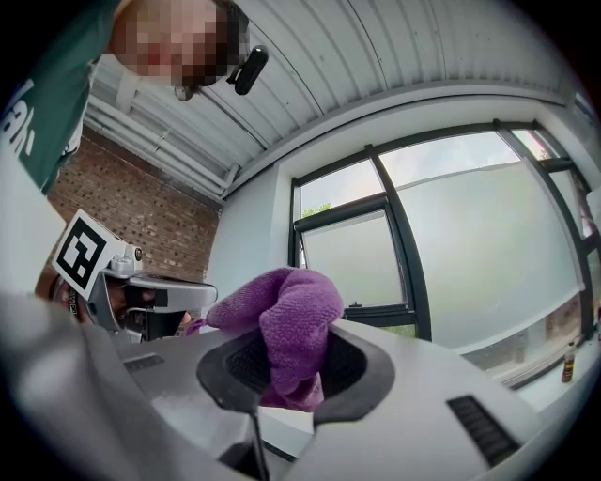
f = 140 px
What's the straight distance from the spot at pixel x=293, y=294 over to the purple cloth located at x=286, y=330? -> Looks like 20 millimeters.
What's the 3D distance the spot at pixel x=279, y=213 to the spot at pixel x=348, y=279? -> 817 millimeters or so.
From the camera's point of view, how much farther is the spot at pixel x=218, y=251 than the purple cloth located at x=286, y=330? -> Something like 1436 millimeters.
Straight-line distance, the spot at pixel x=218, y=251 to the spot at pixel x=354, y=275? -> ~1457 millimeters
Estimate the camera's range to the spot at pixel x=304, y=187. -> I'd say 1593 millimeters.
